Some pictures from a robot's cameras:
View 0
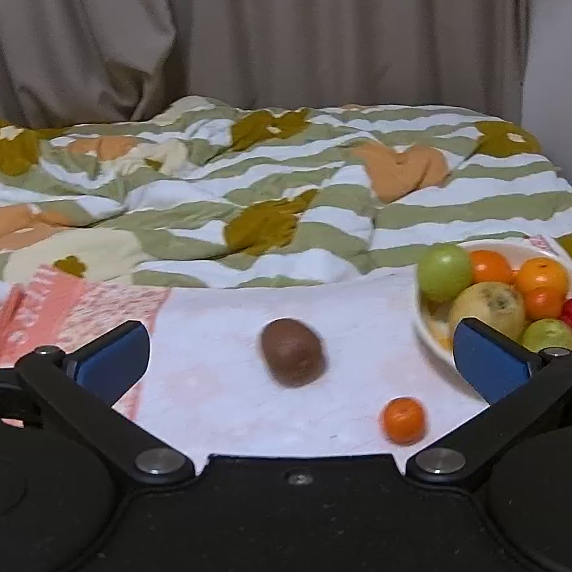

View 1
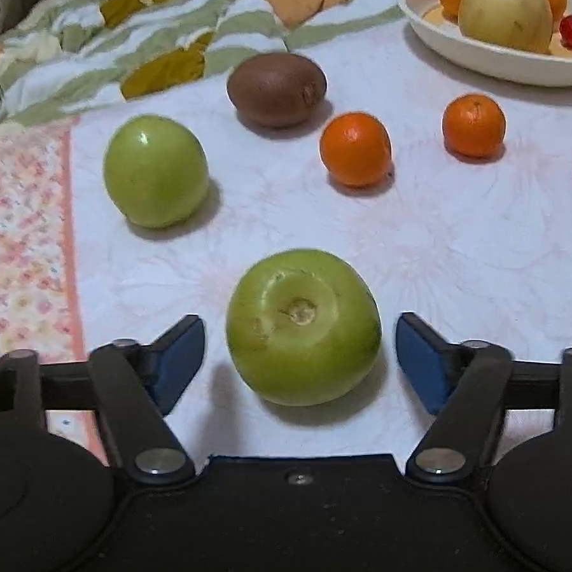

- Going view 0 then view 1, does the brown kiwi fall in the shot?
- no
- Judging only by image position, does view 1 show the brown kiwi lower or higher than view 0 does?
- higher
